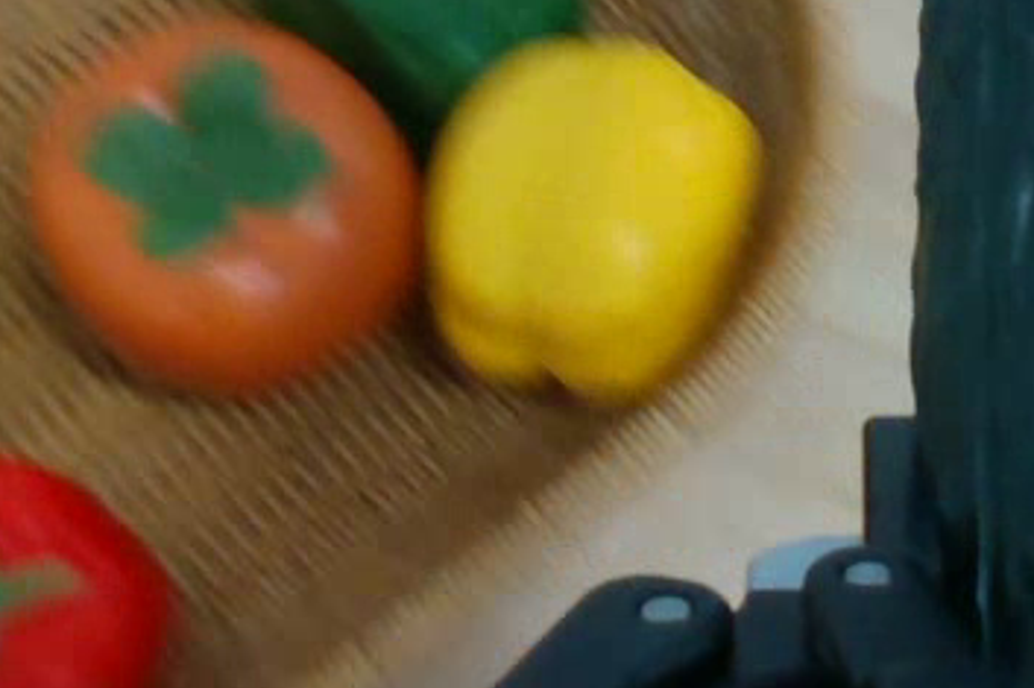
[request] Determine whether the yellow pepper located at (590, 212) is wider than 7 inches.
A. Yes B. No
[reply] B.
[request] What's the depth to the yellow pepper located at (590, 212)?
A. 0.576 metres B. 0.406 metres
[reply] B.
